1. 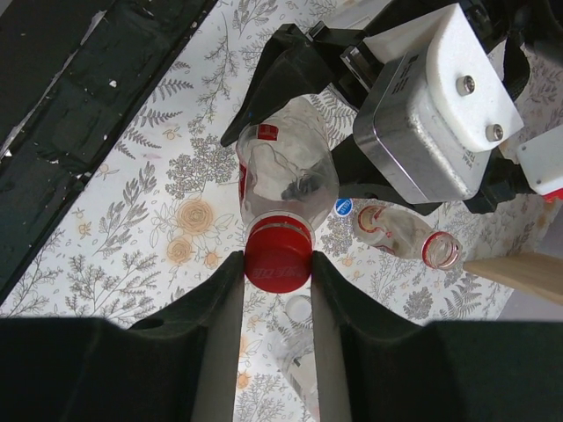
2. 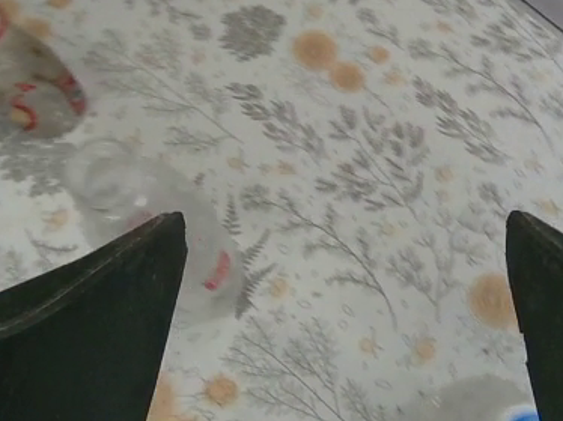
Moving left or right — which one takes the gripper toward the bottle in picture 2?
left
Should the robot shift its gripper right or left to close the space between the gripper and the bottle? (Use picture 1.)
right
